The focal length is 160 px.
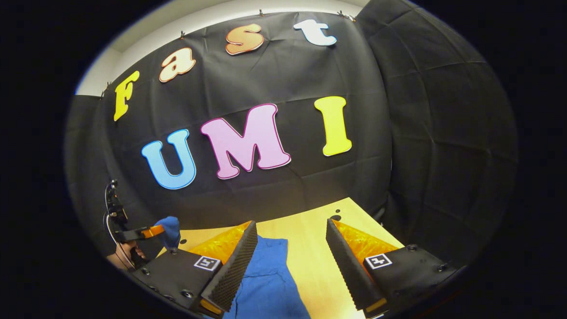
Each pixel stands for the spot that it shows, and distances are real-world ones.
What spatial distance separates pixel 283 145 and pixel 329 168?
26.1 centimetres

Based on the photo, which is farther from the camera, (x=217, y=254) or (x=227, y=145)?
(x=227, y=145)

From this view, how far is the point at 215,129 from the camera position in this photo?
62.5cm

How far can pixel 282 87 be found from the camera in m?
0.618

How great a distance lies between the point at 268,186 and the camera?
0.715 metres

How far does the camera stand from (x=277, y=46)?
56.4cm

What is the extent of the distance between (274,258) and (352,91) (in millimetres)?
915

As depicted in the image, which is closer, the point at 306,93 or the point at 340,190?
the point at 306,93

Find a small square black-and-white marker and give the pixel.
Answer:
[378,261]

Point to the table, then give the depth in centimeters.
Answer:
(310, 241), 52.1 centimeters

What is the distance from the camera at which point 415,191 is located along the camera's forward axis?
60.3 cm

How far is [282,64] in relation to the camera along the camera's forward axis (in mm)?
593

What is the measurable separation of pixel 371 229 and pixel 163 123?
1.087 meters

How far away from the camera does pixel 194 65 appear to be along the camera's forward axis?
20.96 inches

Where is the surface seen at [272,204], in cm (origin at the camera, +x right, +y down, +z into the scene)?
(-5.4, 25.9, 74.4)

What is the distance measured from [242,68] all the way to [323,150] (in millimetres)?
589

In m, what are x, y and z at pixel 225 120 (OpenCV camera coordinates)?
(-0.256, -0.193, 0.620)

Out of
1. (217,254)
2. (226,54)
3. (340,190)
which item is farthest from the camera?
(340,190)

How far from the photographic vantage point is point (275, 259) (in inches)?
17.29
